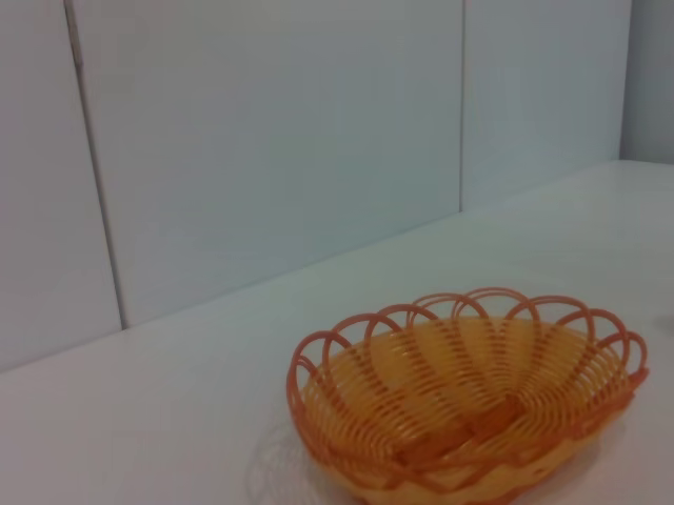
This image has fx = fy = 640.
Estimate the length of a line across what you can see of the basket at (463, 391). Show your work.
Physical span ≈ 15.0 cm
Edges: (286, 396), (633, 396)
Span in pixels = 633 - 286 = 347 px
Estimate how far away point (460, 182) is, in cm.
68.2
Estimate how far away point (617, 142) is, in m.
0.906
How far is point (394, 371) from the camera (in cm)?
32.7
